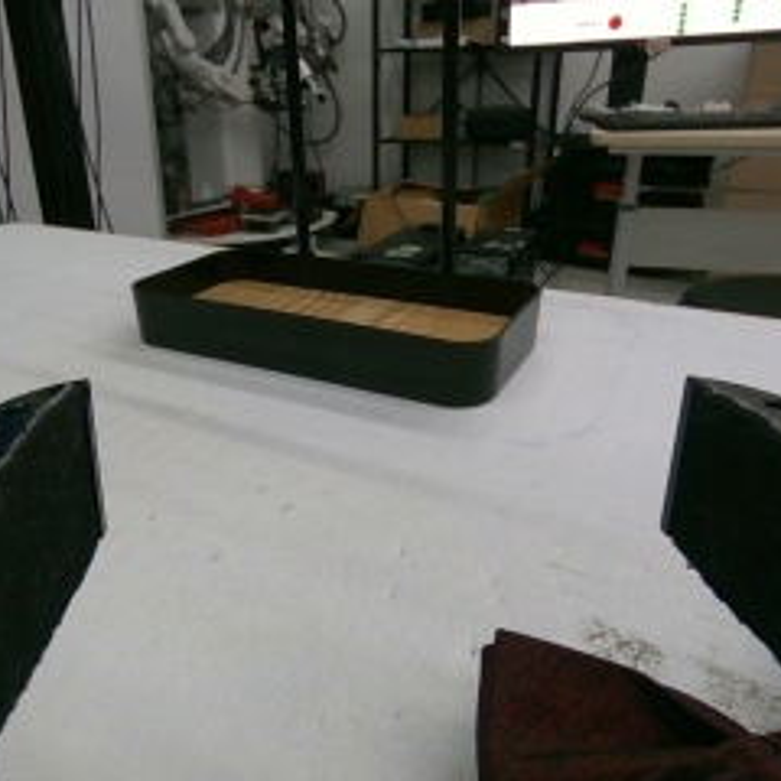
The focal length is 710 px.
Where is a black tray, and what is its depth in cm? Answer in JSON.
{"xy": [450, 369], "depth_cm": 29.2}
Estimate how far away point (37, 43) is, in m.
1.33
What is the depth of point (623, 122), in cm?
138.1
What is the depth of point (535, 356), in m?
0.34
